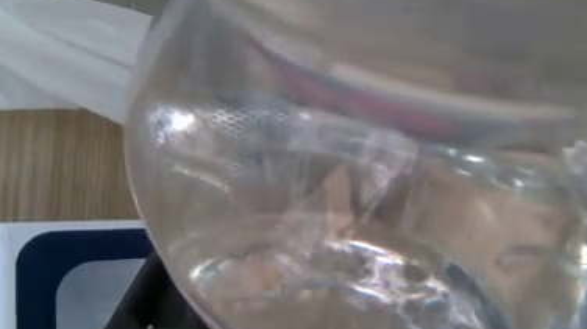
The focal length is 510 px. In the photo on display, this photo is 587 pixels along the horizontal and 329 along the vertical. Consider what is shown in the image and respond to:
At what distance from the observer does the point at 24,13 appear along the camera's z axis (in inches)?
6.35

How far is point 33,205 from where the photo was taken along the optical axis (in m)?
0.218

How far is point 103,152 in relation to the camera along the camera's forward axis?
240mm

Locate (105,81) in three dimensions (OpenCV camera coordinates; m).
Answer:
(-0.067, -0.029, 0.187)

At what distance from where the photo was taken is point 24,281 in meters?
0.170

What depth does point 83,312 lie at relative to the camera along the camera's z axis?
178 millimetres

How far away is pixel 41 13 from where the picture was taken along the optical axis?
6.39 inches

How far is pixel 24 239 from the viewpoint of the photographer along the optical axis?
17.2 cm

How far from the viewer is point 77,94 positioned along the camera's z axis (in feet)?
0.647

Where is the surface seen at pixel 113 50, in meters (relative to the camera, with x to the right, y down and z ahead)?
(-0.060, -0.038, 0.176)

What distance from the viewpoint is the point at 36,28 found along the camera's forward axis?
0.165 metres
